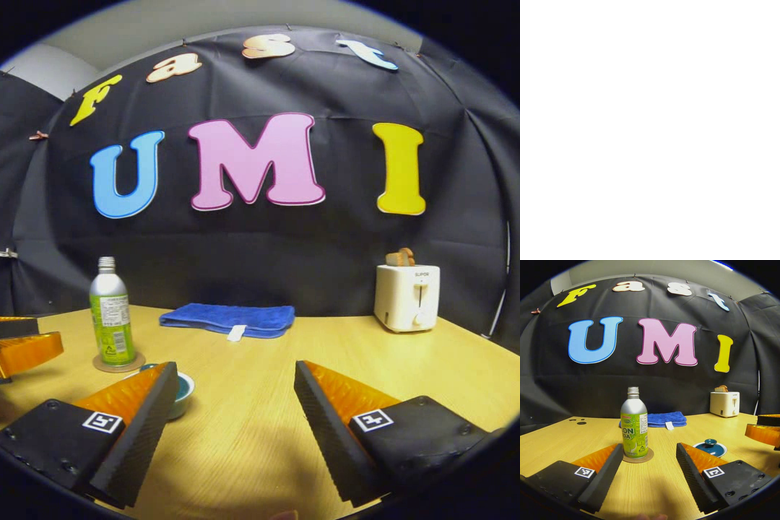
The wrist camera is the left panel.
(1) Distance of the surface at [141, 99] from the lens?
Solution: Roughly 0.611 metres
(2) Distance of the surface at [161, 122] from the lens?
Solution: Roughly 0.617 metres
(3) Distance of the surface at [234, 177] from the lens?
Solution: Roughly 0.612 metres
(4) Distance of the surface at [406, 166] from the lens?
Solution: Roughly 0.491 metres
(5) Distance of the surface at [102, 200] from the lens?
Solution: Roughly 0.695 metres
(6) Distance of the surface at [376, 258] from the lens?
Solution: Roughly 0.583 metres
